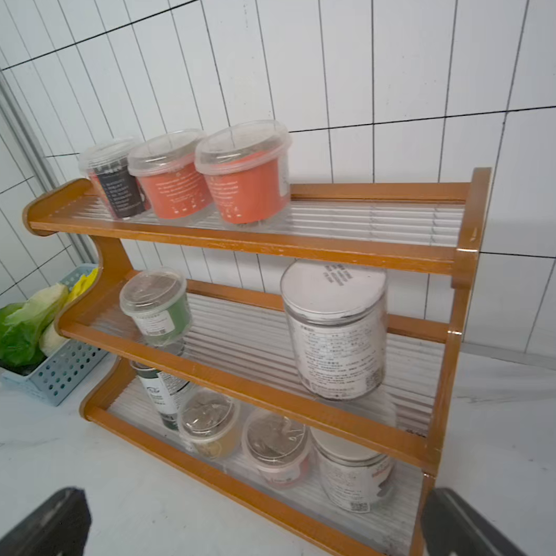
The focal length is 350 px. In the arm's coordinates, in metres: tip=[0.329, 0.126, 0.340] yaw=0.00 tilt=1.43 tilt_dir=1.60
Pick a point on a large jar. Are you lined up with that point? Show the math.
Large jar: pixel (333, 296)
Going straight down, the gripper lands: below the picture
Gap right in the picture ≈ 0.047 m
Gap up in the picture ≈ 0.175 m
Picture right, in the arm's axes = (cos(yaw), sin(yaw)) = (cos(0.00), sin(0.00)) = (1.000, 0.000)
Picture up, in the arm's axes = (-sin(yaw), cos(yaw)) = (0.000, 1.000)
Move = gap right × picture right + gap up × picture up = 0.047 × (1.000, 0.000) + 0.175 × (0.000, 1.000) = (0.047, 0.175) m
New position = tip + move = (0.329, 0.126) + (0.047, 0.175) = (0.376, 0.301) m
Length of the move = √(0.047² + 0.175²) = 0.181 m
Lined up (within 0.02 m)? 0.181 ≥ 0.02, so no
